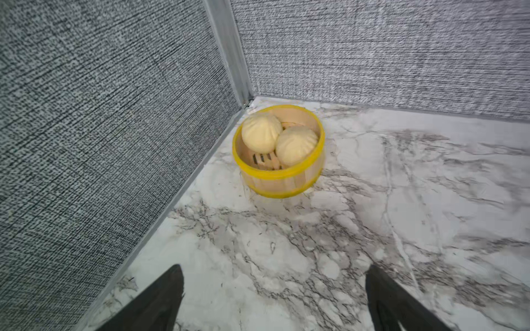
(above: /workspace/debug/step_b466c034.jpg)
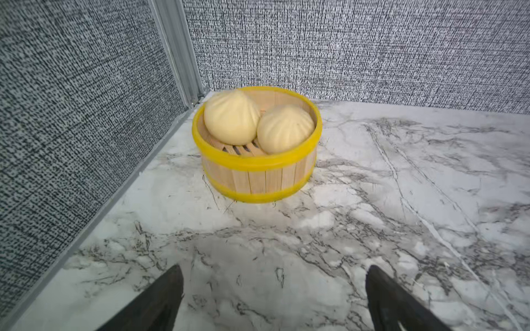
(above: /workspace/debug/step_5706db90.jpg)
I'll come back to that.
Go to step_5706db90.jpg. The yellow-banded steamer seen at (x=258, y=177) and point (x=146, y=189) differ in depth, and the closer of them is the yellow-banded steamer seen at (x=258, y=177).
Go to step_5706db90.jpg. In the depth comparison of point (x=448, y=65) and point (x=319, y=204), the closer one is point (x=319, y=204).
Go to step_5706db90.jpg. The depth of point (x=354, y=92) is 425 mm.
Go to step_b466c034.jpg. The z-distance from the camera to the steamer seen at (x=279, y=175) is 276 mm.
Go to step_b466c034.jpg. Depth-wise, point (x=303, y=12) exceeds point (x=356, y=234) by 116 mm.
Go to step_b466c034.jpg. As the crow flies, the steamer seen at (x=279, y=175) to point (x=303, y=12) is 333 mm.
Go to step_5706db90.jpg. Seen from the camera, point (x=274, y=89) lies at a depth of 283 mm.
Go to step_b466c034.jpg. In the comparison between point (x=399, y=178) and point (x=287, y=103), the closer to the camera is point (x=399, y=178).
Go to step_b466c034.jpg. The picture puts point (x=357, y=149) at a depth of 355 mm.
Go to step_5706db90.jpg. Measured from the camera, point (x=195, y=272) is 174 mm away.
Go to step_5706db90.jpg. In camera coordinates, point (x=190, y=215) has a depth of 214 mm.
